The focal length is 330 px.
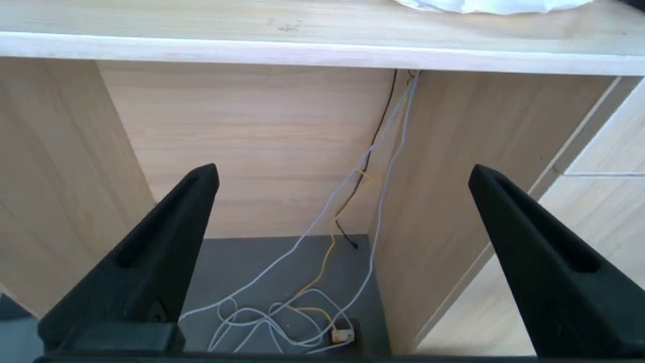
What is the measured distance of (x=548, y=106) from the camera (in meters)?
0.448

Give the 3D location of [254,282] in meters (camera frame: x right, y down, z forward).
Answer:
(-0.240, 0.334, 1.180)

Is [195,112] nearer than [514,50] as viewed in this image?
No

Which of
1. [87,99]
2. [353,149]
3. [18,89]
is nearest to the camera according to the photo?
[18,89]

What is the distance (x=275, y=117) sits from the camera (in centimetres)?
91.6

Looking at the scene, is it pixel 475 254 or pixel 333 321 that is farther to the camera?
pixel 333 321

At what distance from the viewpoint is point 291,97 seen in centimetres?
87.5

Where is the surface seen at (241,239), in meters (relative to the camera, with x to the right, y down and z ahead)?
(-0.309, 0.195, 1.276)

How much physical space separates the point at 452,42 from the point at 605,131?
0.785 ft

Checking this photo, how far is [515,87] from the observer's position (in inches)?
20.03

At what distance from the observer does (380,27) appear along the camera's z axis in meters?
0.313

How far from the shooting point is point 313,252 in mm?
1260

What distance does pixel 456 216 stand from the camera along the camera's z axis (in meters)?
0.680

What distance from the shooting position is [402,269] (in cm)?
97.5

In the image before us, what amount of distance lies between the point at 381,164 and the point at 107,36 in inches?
34.91

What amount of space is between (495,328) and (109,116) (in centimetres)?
109.5

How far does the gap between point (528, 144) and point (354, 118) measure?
518mm

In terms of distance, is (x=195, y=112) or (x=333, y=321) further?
(x=333, y=321)

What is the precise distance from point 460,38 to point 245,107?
2.198ft

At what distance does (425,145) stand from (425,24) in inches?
19.74

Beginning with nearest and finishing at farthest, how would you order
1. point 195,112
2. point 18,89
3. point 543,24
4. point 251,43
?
point 251,43, point 543,24, point 18,89, point 195,112

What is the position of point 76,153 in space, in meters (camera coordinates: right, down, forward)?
(-0.520, -0.074, 0.697)

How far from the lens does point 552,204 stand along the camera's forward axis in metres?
0.500
